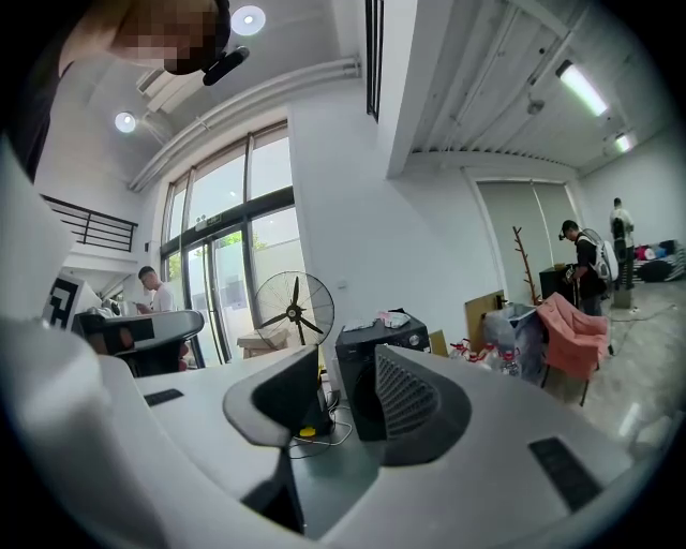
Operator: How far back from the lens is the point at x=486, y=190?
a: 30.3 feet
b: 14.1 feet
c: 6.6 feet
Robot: c
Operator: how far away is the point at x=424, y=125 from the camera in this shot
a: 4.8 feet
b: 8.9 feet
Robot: a
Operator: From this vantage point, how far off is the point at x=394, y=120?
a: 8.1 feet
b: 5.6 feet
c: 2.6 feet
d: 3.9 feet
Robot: d
